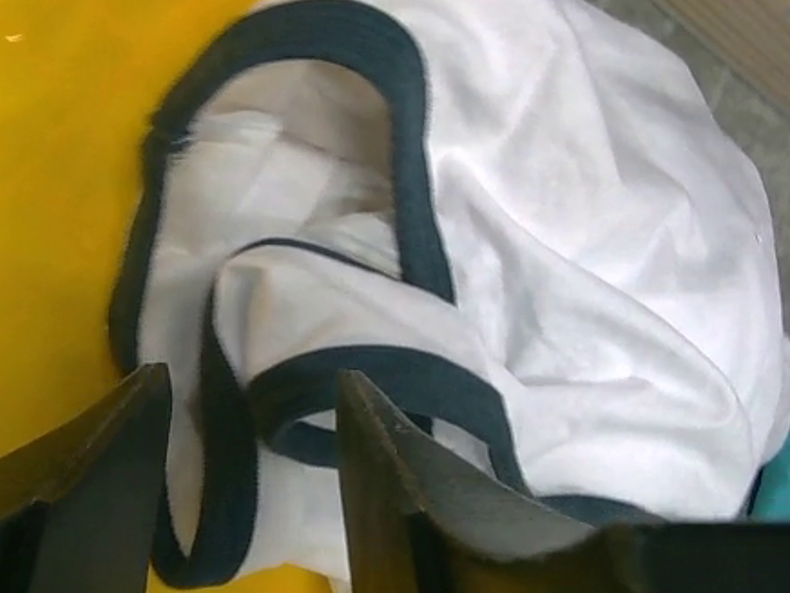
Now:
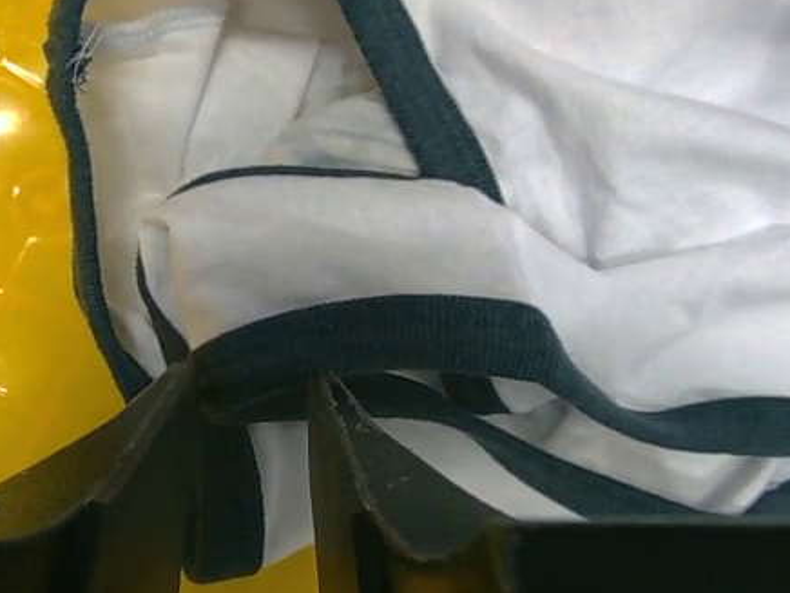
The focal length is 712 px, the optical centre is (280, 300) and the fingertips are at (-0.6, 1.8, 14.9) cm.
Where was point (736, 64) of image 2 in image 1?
[630, 262]
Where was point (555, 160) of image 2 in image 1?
[500, 299]
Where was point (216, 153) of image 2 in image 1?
[248, 228]
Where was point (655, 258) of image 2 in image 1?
[555, 384]
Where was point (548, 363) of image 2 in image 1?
[496, 432]
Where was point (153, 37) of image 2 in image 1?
[230, 129]
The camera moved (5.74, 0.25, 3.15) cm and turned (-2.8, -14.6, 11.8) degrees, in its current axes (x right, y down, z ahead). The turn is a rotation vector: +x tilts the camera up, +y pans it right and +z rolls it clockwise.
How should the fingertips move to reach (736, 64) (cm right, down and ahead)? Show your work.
Match in image 1: (630, 262)
Lens distortion: small
With the camera's turn undone = (630, 262) rotated by (2.8, 14.6, -11.8) degrees = (873, 111)
Disparity in x = 873 - 736 = 137 px
Pixels from centre = 873 - 280 = 593 px
Depth = (focal length * move right - pixels from centre * move ahead) / disparity = (712 * 5.74 - 593 * 3.15) / 137 = (4086.88 - 1867.95) / 137 = 2218.93 / 137 = 16.2 cm
Right of the camera = (x - centre x) * depth / focal length = (736 - 280) * 16.2 / 712 = 10.4 cm
Down from the camera = (y - centre y) * depth / focal length = (64 - 300) * 16.2 / 712 = -5.4 cm
Offset = (right, down, depth) - fingertips = (10.4, -5.4, 16.2) - (-0.6, 1.8, 14.9) = (11.0, -7.2, 1.3) cm
Between the fingers? no
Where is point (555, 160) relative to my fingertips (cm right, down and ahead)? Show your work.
Match in image 1: (500, 299)
Lens distortion: small
With the camera's turn undone = (500, 299) rotated by (2.8, 14.6, -11.8) degrees = (711, 191)
Disparity in x = 711 - 555 = 156 px
Pixels from centre = 711 - 280 = 431 px
Depth = (focal length * move right - pixels from centre * move ahead) / disparity = (712 * 5.74 - 431 * 3.15) / 156 = (4086.88 - 1357.65) / 156 = 2729.23 / 156 = 17.5 cm
Right of the camera = (x - centre x) * depth / focal length = (555 - 280) * 17.5 / 712 = 6.8 cm
Down from the camera = (y - centre y) * depth / focal length = (160 - 300) * 17.5 / 712 = -3.4 cm
Offset = (right, down, depth) - fingertips = (6.8, -3.4, 17.5) - (-0.6, 1.8, 14.9) = (7.4, -5.2, 2.6) cm
Between the fingers? no
